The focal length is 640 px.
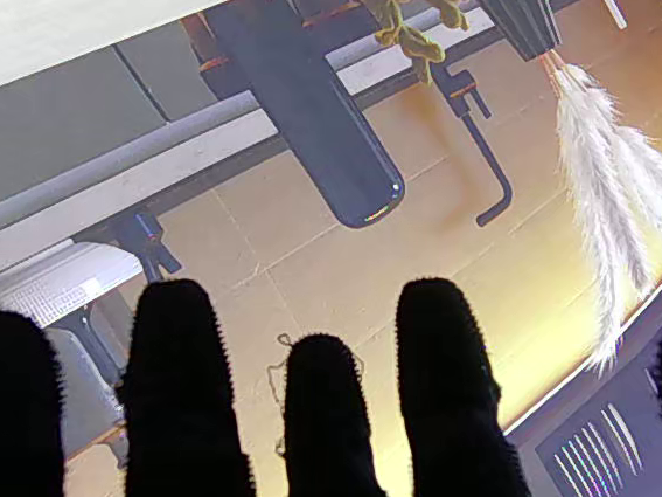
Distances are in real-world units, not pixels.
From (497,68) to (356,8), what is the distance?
0.176 m

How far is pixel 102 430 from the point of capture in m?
0.463

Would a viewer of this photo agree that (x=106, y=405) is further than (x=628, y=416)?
No

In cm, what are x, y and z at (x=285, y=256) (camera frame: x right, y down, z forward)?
(-3.8, 0.8, 54.4)

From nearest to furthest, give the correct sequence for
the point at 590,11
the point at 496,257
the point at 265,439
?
the point at 265,439 < the point at 496,257 < the point at 590,11

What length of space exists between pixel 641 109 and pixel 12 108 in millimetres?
730

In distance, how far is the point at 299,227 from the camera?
557 millimetres

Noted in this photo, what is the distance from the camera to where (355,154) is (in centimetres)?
59.8

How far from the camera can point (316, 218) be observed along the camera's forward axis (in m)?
0.566

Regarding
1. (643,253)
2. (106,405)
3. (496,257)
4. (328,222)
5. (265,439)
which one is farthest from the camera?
(643,253)

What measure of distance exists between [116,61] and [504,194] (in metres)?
0.390

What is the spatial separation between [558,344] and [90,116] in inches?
19.48

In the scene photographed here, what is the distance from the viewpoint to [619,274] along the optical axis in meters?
0.723

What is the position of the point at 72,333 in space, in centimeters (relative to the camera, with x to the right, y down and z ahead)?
(-18.5, 6.2, 46.4)

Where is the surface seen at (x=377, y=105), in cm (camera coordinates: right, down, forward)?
(4.6, -13.4, 62.2)

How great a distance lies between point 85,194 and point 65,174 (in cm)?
2.0

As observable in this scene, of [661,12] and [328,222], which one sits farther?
[661,12]

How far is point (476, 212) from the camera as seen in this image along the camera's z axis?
0.647 metres

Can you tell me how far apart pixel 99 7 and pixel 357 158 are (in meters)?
0.250

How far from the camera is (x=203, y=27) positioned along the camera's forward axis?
56.5cm

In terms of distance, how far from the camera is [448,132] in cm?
65.5

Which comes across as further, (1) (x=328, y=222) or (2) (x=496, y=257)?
(2) (x=496, y=257)

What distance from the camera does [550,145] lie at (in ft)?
2.358
